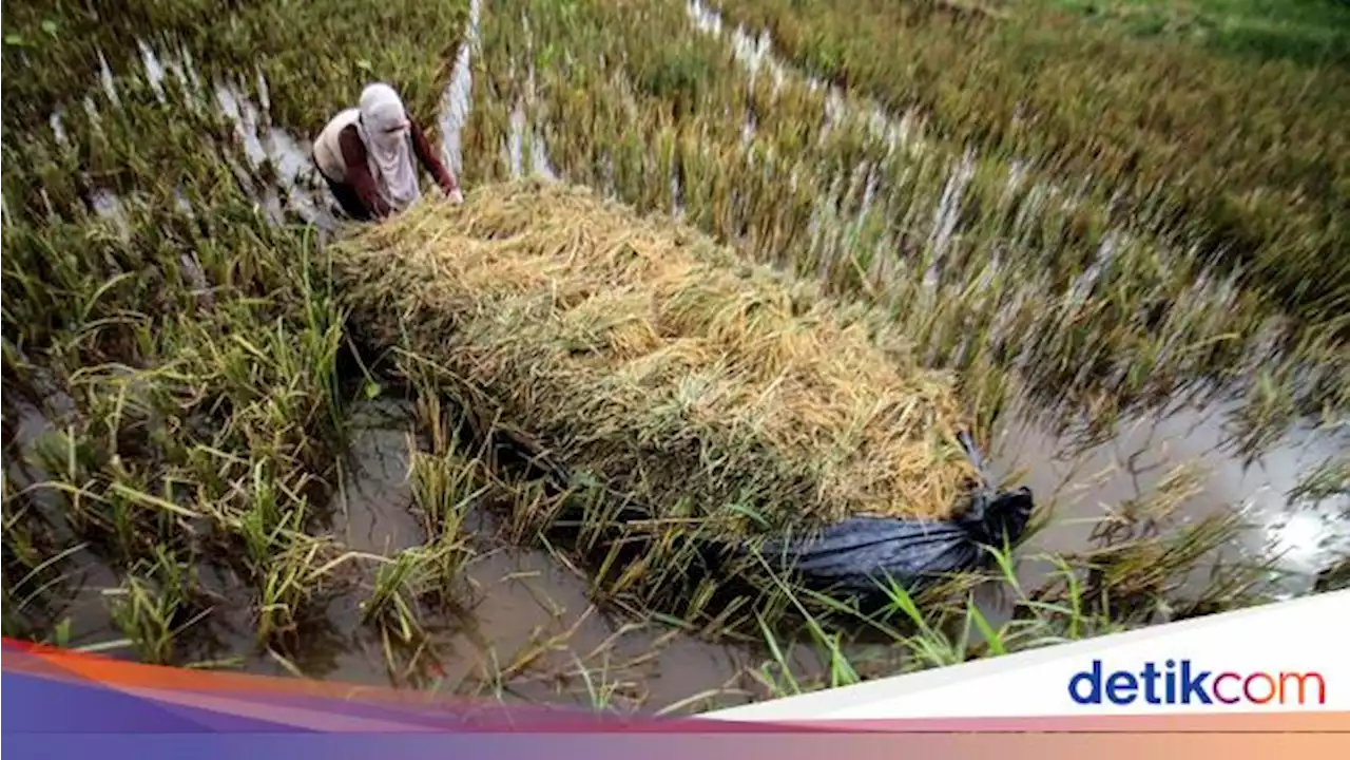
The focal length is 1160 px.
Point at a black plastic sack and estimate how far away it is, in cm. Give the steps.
Position in the image: (905, 543)
Endpoints: (780, 570), (1032, 508)
Span in pixels = √((1032 − 780)² + (570 − 508)²) = 260 px
Real span ≈ 95.6 cm
Distance = focal length × real span / span in pixels = 1160 × 95.6 / 260 = 426.5 cm
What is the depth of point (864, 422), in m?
4.505
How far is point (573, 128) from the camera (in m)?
5.603
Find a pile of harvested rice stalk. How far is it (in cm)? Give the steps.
Position in the image: (663, 360)
Endpoints: (345, 241), (970, 479)
Span in pixels = √((970 − 345)² + (479 − 241)²) = 669 px
Real span ≈ 268.3 cm
Distance = focal length × real span / span in pixels = 1160 × 268.3 / 669 = 465.2 cm
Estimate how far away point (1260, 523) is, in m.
4.383
